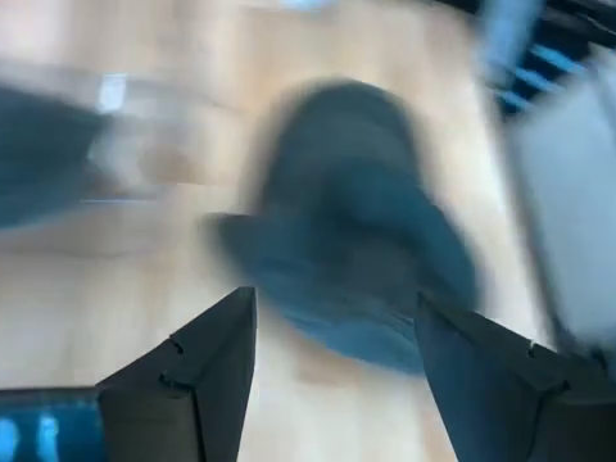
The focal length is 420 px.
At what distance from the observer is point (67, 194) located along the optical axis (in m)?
0.197

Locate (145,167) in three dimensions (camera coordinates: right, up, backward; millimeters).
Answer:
(-119, 46, -303)

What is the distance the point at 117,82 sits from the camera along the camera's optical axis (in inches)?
12.68

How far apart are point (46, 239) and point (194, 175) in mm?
107

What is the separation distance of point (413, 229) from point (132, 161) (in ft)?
0.700

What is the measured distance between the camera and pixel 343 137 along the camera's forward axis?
0.341m

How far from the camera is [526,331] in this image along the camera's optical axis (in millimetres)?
359

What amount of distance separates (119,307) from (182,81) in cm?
18.9

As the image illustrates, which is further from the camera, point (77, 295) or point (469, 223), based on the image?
point (469, 223)

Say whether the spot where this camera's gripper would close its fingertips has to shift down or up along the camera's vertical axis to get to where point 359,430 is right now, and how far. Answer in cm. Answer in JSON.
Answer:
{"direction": "down", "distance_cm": 11.6}

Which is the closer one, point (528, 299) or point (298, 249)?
point (298, 249)

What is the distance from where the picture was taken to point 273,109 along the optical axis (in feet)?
1.173

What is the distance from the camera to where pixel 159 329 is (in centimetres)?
26.5

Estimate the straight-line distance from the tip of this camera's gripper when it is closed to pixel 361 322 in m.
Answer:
0.157

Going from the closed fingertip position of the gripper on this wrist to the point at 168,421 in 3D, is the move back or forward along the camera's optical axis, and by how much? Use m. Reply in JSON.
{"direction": "back", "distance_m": 0.059}

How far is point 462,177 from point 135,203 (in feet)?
0.961

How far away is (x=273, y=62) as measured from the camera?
0.377 meters

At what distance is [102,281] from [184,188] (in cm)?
8.7

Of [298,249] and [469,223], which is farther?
[469,223]

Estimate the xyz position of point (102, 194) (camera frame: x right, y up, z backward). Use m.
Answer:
(-0.143, 0.025, -0.286)

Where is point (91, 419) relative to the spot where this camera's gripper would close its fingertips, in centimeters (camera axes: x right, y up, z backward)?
(-2.8, 0.4, 7.4)

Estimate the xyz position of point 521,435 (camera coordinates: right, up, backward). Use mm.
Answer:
(34, -32, -65)

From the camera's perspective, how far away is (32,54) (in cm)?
30.9

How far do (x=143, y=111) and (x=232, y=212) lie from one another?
0.350 feet

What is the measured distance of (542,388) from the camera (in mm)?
61
